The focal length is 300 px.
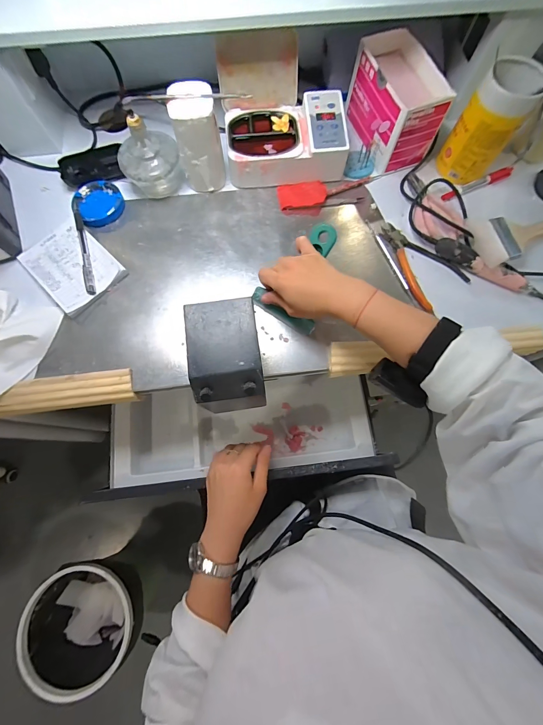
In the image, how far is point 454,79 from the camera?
50.8cm

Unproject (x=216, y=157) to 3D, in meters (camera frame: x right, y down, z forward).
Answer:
(-0.084, -0.311, 0.460)

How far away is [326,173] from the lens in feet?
1.633

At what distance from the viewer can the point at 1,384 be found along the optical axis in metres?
0.407

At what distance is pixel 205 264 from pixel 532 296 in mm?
494

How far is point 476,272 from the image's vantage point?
449 millimetres

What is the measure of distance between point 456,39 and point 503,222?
32.1 centimetres

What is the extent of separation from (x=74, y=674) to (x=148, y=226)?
115.2 centimetres

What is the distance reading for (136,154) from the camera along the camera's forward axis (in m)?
0.448

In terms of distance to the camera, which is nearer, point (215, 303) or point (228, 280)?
point (215, 303)

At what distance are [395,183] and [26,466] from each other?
4.685 ft

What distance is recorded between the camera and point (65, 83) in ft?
1.822

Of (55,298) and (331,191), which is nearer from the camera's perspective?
(55,298)

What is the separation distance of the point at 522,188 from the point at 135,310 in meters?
0.648

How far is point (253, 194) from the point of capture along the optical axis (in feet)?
1.668

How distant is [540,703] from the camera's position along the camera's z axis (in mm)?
161

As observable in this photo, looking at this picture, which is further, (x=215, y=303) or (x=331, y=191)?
(x=331, y=191)

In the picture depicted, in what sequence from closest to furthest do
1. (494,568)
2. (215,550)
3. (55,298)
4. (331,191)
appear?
(494,568) < (215,550) < (55,298) < (331,191)

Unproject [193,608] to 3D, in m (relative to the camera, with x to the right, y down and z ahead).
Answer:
(-0.088, 0.280, 0.344)

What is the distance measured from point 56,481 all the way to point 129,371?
1052mm

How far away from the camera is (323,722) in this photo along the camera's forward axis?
0.621 feet

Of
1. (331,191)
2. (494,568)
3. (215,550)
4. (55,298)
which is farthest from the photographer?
(331,191)

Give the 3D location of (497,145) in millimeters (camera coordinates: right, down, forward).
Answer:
(332, -319, 446)
